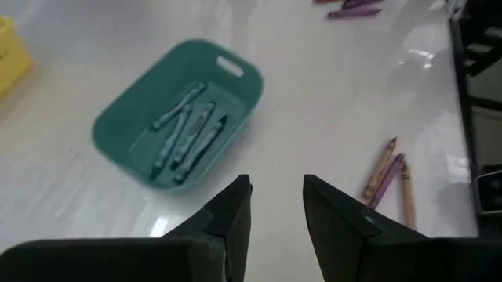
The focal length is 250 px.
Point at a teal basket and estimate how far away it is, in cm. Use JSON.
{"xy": [199, 61], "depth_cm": 29.1}
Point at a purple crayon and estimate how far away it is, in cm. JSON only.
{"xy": [394, 168], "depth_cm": 29.3}
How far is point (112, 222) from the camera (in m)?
0.24
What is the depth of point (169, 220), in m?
0.25
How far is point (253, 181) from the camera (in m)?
0.27
